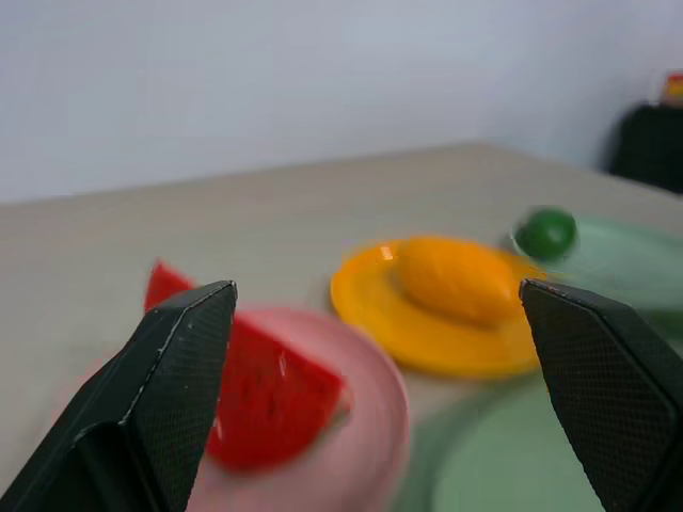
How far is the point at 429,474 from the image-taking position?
206 mm

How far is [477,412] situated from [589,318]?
0.612 ft

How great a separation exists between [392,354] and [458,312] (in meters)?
0.072

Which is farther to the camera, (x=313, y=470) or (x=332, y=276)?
(x=332, y=276)

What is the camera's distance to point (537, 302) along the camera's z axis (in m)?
0.093

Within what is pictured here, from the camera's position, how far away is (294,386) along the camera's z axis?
19.9 centimetres

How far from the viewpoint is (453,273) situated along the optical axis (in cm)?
31.9

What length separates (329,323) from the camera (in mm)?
299

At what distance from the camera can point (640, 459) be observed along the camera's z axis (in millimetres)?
62

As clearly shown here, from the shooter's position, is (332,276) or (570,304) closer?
(570,304)

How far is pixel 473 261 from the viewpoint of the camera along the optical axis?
1.043ft

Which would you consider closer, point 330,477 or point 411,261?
point 330,477

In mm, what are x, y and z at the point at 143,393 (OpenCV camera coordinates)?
(-28, 19, 60)

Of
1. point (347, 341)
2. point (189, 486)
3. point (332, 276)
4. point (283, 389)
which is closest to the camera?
point (189, 486)

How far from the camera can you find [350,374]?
10.20 inches

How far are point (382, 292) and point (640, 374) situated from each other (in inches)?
11.46

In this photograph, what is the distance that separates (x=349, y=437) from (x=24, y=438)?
6.70 inches

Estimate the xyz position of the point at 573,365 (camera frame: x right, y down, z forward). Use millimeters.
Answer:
(44, 20, 79)

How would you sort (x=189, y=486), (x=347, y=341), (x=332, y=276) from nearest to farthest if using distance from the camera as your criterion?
(x=189, y=486) < (x=347, y=341) < (x=332, y=276)

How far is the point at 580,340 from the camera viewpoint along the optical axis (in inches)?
3.05

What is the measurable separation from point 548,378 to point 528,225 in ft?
1.223

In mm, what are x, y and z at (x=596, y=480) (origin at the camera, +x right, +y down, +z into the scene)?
(44, 39, 72)

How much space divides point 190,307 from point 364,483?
0.529 ft
